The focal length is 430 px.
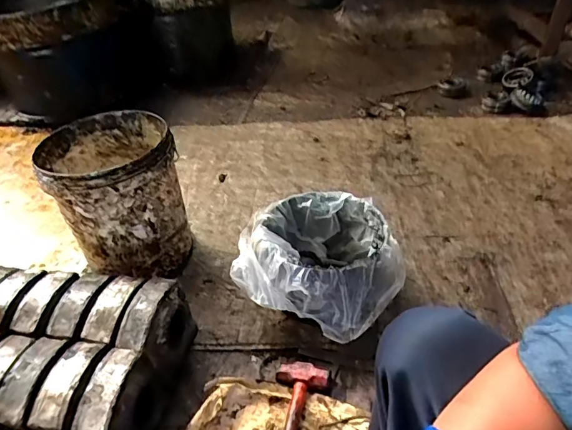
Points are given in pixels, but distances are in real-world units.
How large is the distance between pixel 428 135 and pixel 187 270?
0.732 m

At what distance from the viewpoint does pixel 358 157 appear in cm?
123.9

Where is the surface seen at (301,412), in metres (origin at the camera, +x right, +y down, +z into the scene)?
(0.028, 0.360, 0.791)

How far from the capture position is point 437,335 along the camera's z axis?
1.321 ft

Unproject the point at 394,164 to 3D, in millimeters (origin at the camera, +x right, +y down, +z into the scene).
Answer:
(296, -138, 1177)

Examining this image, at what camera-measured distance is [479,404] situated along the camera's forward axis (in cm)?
31.7

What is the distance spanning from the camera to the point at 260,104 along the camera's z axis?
1.548m

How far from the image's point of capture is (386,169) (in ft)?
3.888

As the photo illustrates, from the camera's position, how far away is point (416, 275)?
983 mm

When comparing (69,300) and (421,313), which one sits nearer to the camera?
(421,313)

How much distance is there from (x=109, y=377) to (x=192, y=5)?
5.037 ft

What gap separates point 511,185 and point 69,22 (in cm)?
152.1

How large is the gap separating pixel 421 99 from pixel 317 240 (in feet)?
1.710

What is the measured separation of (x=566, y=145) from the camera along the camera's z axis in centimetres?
110.3

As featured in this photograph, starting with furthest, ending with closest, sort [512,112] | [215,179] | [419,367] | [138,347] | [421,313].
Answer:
[215,179]
[512,112]
[138,347]
[421,313]
[419,367]

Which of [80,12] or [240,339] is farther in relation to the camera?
[80,12]

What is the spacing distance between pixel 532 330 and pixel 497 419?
76mm

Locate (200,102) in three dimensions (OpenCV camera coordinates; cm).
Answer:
(-34.7, -45.3, 175.1)

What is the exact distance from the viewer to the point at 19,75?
1502 millimetres

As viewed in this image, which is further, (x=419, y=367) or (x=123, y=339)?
(x=123, y=339)

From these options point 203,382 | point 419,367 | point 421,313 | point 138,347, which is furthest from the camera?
point 203,382

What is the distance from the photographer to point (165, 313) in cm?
80.5

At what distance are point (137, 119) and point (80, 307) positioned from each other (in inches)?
18.53
